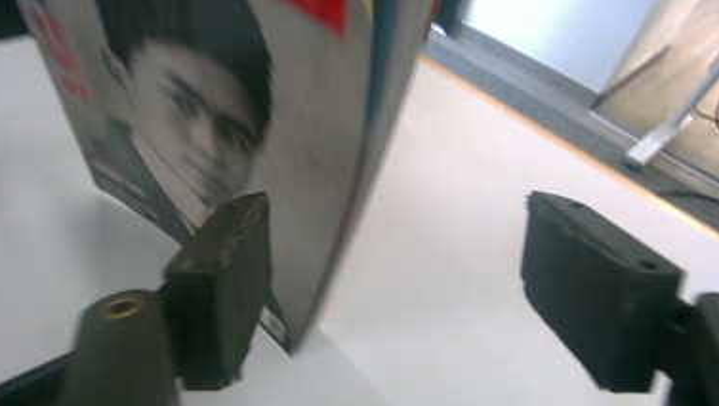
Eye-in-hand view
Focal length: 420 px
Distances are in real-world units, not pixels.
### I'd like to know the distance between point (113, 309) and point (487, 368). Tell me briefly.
As the crow flies, point (113, 309) to point (487, 368) is 26.1 cm.

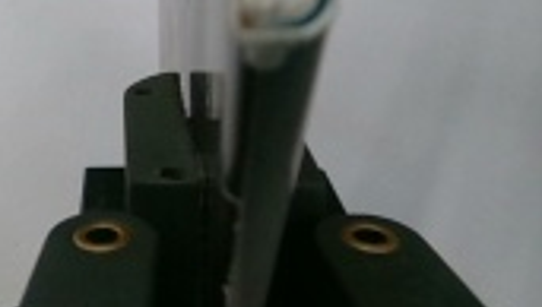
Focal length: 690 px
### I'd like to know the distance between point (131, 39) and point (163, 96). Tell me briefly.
As the crow flies, point (131, 39) to point (163, 96) is 32.5 cm.

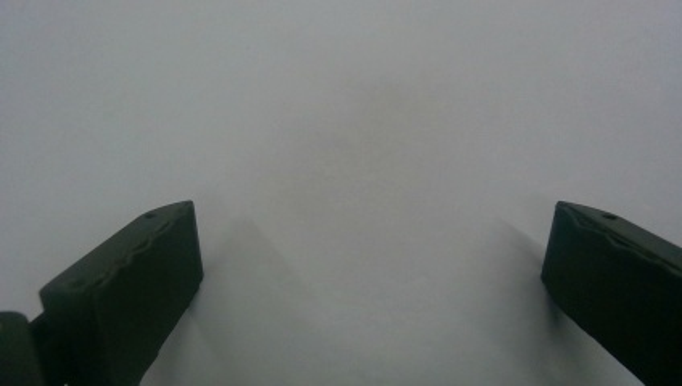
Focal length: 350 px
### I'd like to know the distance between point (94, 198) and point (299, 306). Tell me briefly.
As the crow flies, point (94, 198) to point (299, 306) is 7.2 cm.

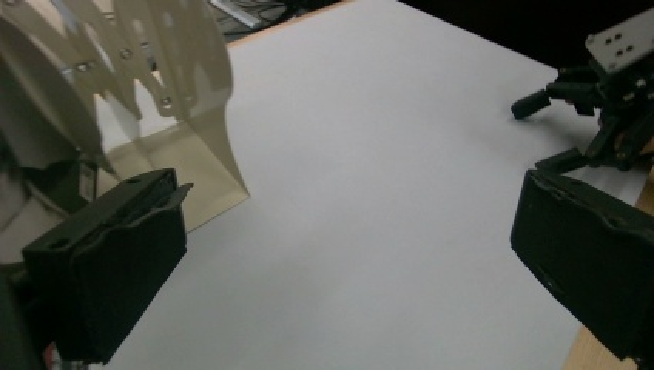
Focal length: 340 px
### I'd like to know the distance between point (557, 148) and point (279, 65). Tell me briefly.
As the crow flies, point (557, 148) to point (279, 65) is 36.3 cm.

